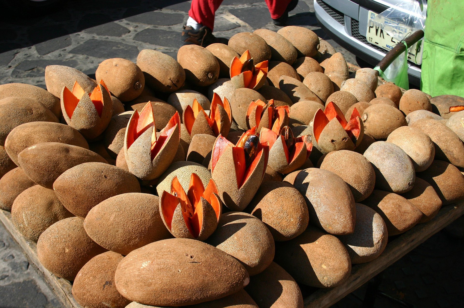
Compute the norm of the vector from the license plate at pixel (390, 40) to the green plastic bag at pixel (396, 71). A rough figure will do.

Straight line: 24 cm.

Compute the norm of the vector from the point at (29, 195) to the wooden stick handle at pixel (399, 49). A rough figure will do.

Straight line: 121 cm.

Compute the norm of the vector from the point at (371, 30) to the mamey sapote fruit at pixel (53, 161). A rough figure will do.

Straight line: 139 cm.

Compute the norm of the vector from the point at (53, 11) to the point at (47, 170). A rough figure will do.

Straight line: 181 cm.

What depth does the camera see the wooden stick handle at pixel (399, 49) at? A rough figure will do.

Approximately 161 cm.

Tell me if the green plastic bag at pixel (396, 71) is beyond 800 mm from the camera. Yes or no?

Yes

